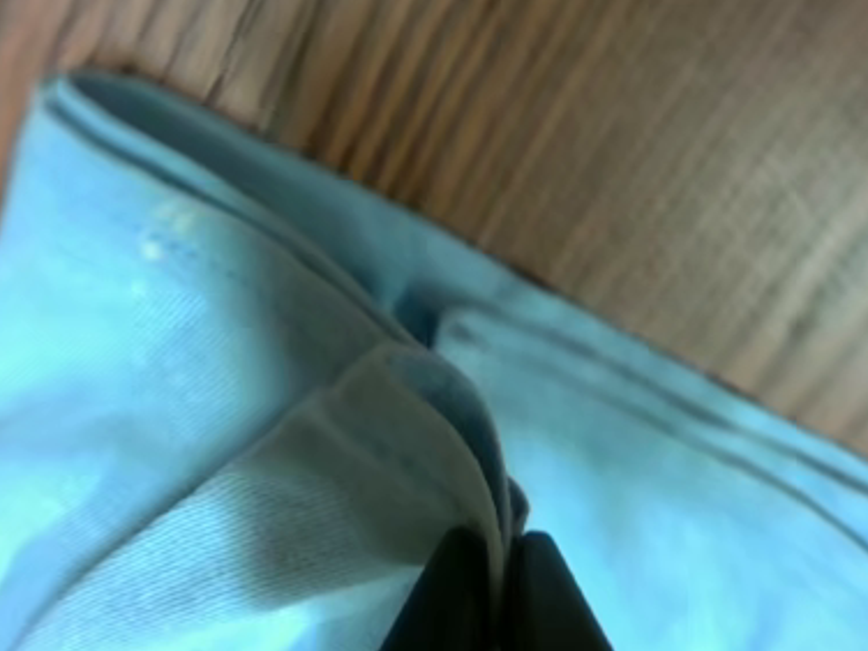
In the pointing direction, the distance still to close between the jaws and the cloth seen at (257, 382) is 0.034 meters.
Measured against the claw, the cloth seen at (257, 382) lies left.
